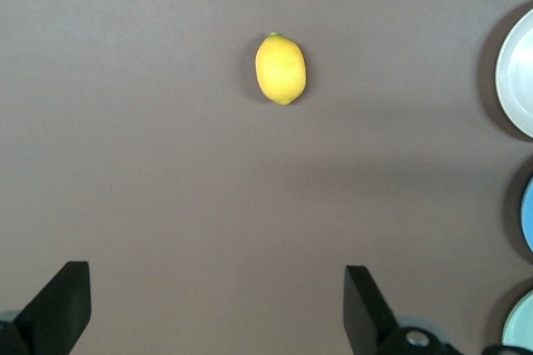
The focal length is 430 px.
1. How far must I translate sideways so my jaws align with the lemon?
Approximately 5.2 centimetres to the right.
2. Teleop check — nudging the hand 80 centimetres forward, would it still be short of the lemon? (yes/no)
No.
